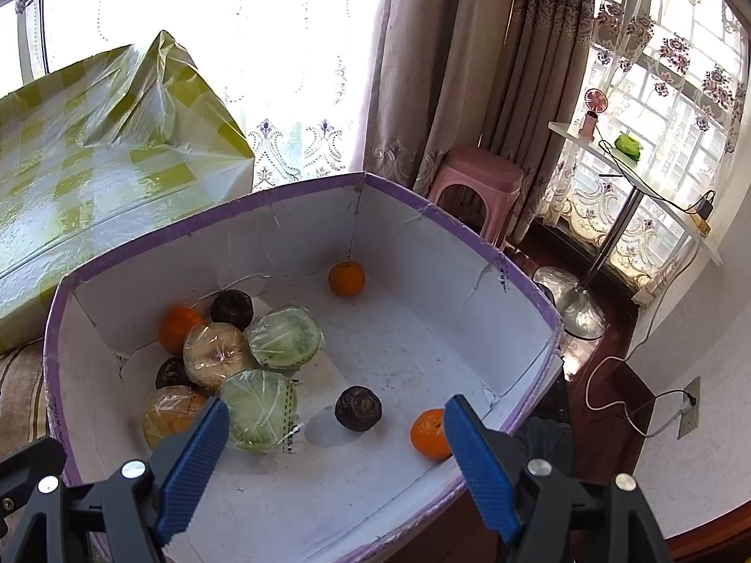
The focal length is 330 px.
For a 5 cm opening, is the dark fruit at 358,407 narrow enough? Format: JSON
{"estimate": true}
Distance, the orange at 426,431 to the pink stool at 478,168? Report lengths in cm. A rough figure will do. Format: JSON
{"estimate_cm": 101}
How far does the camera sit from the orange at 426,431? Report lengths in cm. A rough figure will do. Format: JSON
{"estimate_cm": 24}
